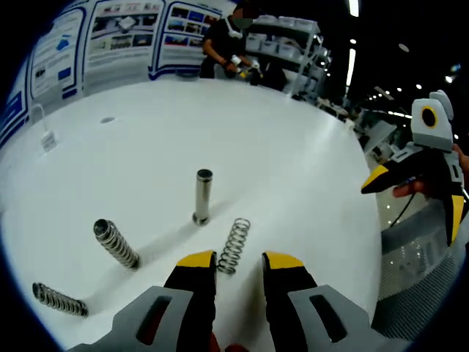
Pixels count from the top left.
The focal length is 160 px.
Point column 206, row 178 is 57 mm above the table.
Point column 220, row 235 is 0 mm above the table.
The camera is 130 mm above the table.
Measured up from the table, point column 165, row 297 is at 55 mm.
